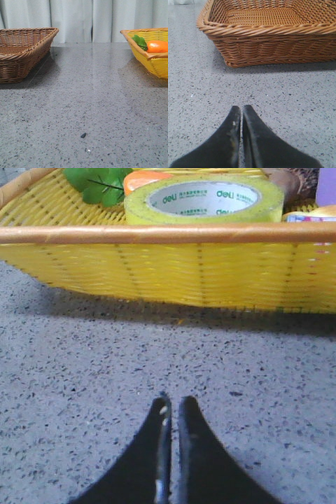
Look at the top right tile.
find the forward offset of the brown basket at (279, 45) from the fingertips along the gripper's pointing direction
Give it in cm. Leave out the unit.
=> 10.9
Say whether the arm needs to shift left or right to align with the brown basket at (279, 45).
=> right
